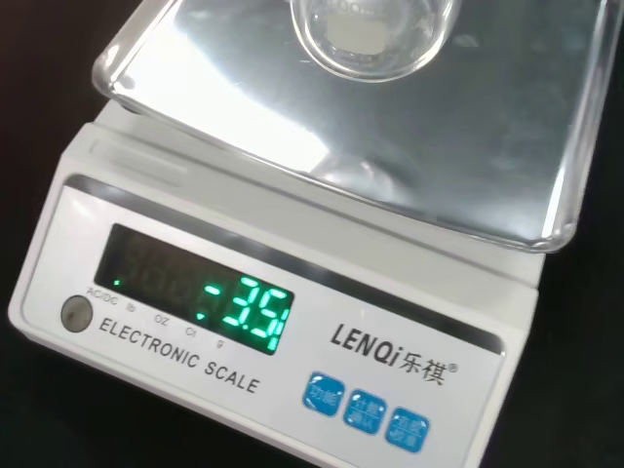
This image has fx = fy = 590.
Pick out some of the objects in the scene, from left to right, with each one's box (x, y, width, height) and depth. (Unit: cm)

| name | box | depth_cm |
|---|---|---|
| white electronic scale | [10, 0, 614, 468] | 22.7 |
| clear glass beaker | [291, 0, 170, 82] | 24.8 |

